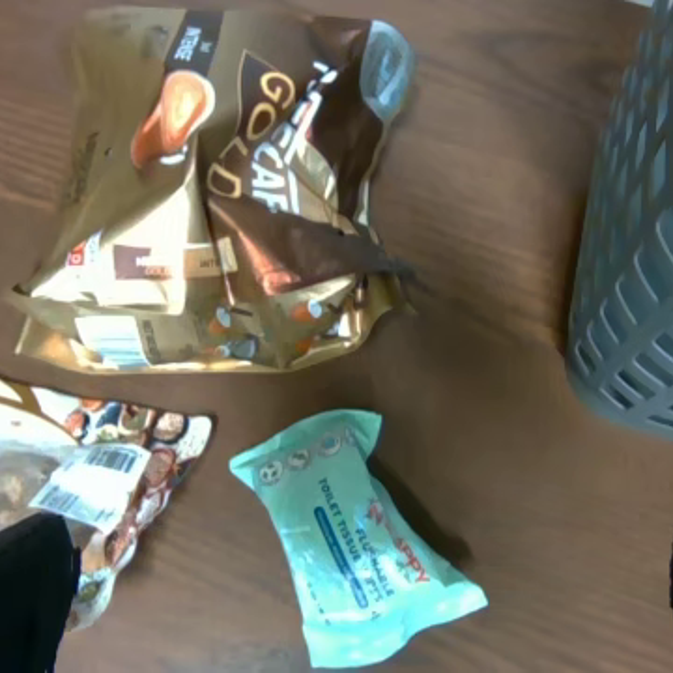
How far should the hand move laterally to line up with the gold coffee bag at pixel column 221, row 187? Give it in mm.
left: 76 millimeters
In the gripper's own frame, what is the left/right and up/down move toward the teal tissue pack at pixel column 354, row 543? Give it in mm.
left: 8 millimeters, down: 131 millimeters
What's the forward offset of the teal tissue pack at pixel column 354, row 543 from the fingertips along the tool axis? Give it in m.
0.133 meters
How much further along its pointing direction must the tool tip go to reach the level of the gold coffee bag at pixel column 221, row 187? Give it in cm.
23.6 centimeters
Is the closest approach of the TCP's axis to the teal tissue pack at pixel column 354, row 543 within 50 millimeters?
no
